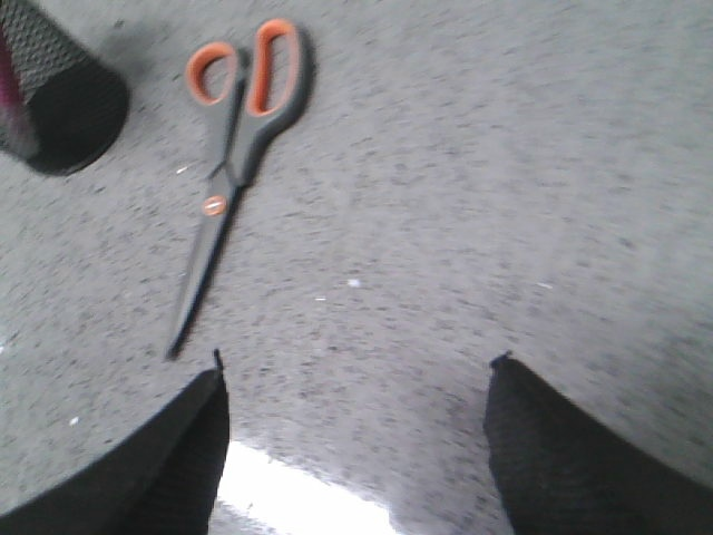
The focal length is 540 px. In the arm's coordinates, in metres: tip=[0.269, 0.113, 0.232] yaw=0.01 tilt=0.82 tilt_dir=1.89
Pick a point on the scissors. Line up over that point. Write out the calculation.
Scissors: pixel (243, 125)
Going straight down, the gripper lands at: (454, 443)
Offset right in the picture ≈ -0.092 m
Offset up in the picture ≈ 0.163 m
Picture right, in the arm's axes = (cos(yaw), sin(yaw)) = (cos(0.01), sin(0.01)) = (1.000, 0.010)
Picture up, in the arm's axes = (-sin(yaw), cos(yaw)) = (-0.010, 1.000)
Move = offset right * picture right + offset up * picture up = -0.092 * (1.000, 0.010) + 0.163 * (-0.010, 1.000) = (-0.094, 0.162) m
Target = tip + move = (0.269, 0.113) + (-0.094, 0.162) = (0.175, 0.275) m
Length of the move = sqrt((-0.094)^2 + 0.162^2) = 0.187 m
Lined up before moving (within 0.02 m)? 0.187 >= 0.02, so no
